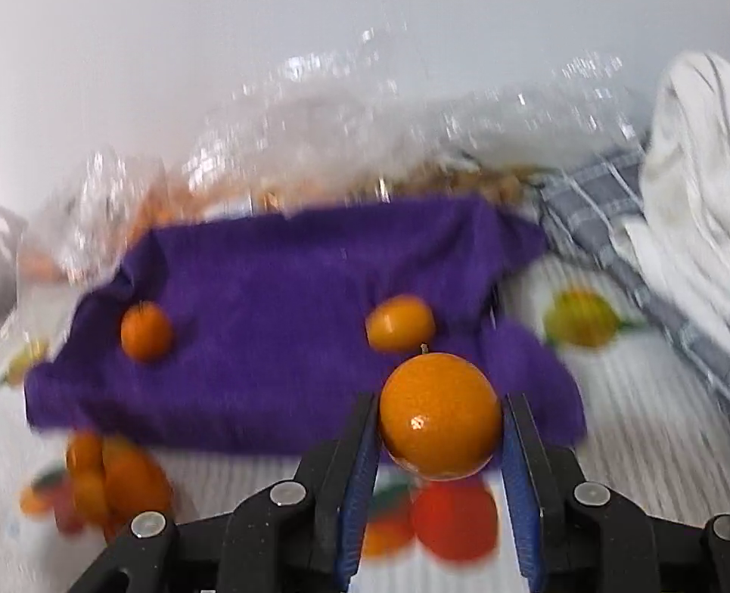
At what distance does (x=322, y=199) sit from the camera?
40.0 centimetres

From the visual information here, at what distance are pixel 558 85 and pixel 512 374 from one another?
0.827 feet

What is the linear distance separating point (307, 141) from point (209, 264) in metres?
0.149

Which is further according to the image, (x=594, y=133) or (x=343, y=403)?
(x=594, y=133)

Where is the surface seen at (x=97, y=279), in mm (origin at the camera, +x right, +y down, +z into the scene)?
(-289, -16, 440)

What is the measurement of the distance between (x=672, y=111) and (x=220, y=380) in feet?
1.324

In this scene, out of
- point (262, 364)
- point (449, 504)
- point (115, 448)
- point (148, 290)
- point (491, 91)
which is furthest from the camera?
point (148, 290)

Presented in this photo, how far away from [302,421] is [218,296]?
0.183 metres

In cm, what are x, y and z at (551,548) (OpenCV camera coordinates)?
(2.8, 4.1, 6.2)

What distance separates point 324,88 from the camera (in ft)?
1.342

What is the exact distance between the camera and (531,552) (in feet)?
0.214

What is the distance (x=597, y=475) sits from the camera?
0.201 metres

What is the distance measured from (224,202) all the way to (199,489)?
0.283m

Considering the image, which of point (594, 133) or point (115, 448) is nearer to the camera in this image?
point (115, 448)

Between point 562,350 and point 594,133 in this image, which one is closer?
point 562,350

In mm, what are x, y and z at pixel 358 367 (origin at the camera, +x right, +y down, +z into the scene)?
(-4, 44, 289)

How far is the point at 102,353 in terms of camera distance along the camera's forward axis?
341 millimetres

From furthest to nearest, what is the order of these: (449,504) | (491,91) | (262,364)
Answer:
(491,91)
(262,364)
(449,504)

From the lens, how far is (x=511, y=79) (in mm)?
425

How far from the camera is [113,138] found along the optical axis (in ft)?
1.670

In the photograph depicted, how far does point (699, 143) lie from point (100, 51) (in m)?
0.610

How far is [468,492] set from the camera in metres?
0.215

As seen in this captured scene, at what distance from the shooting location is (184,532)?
0.072 meters
